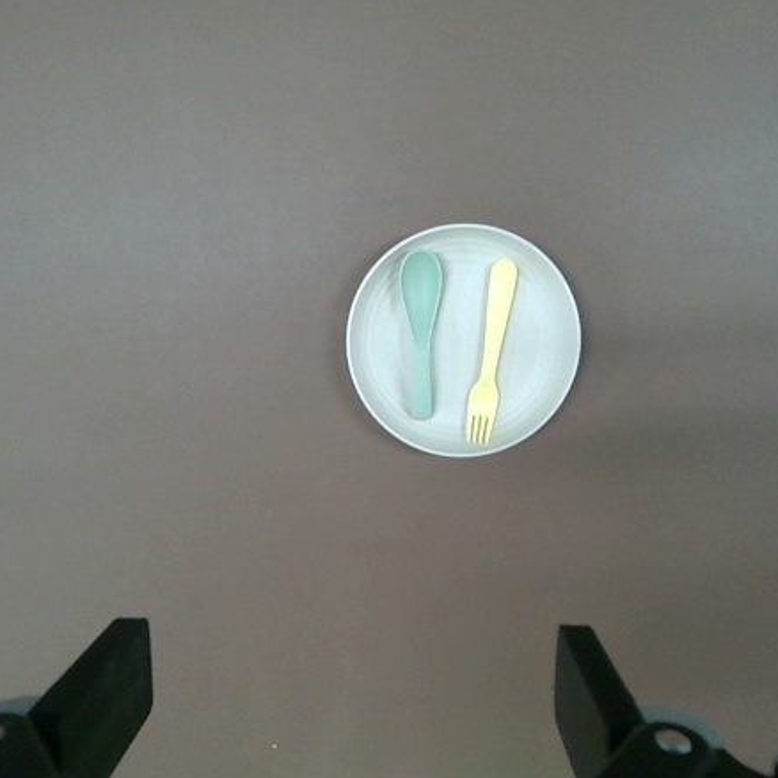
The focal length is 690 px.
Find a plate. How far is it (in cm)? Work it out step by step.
Position in the image: (540, 352)
Edge pixels: (345, 341), (579, 341)
Size in the image = 579 - 345 = 234 px
True size ≈ 20.3 cm
Distance = focal length * true size / size in the image = 690 * 20.3 / 234 = 59.9 cm
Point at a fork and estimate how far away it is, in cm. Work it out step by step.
Position in the image: (491, 347)
Edge pixels: (477, 443), (504, 258)
Size in the image = sqrt((504 - 477)^2 + (443 - 258)^2) = 187 px
True size ≈ 16.3 cm
Distance = focal length * true size / size in the image = 690 * 16.3 / 187 = 60.1 cm
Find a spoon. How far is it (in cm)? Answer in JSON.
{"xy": [418, 331], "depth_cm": 59.6}
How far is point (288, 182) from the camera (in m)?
0.590
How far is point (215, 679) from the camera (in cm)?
67.6
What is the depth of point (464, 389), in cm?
61.8
